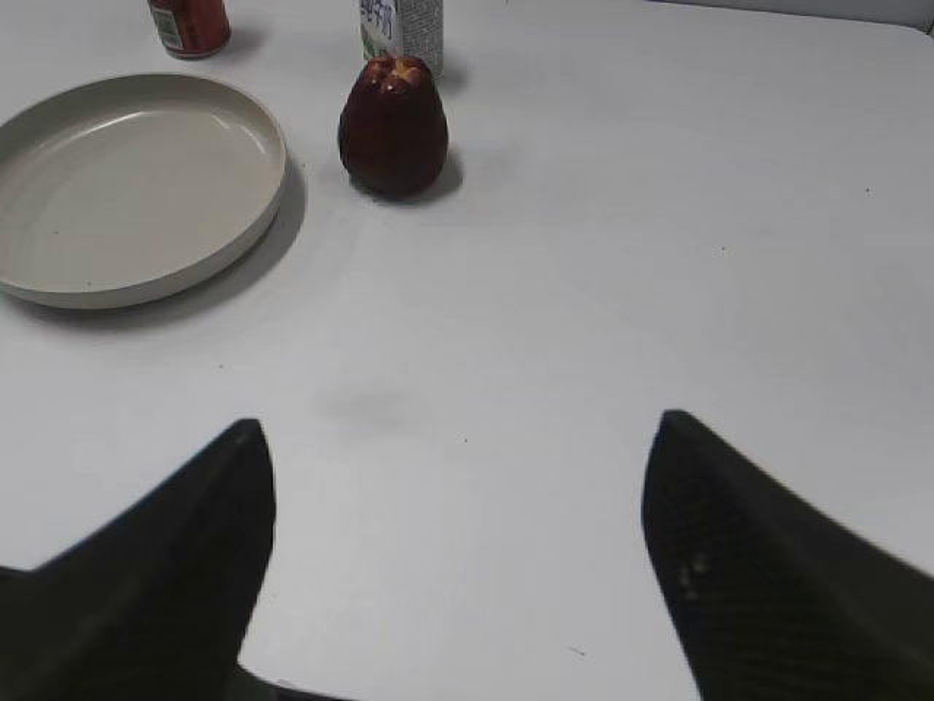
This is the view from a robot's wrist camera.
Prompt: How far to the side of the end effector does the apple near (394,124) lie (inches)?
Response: left 1.4

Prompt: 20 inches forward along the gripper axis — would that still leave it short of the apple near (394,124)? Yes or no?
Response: no

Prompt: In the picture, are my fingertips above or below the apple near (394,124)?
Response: below

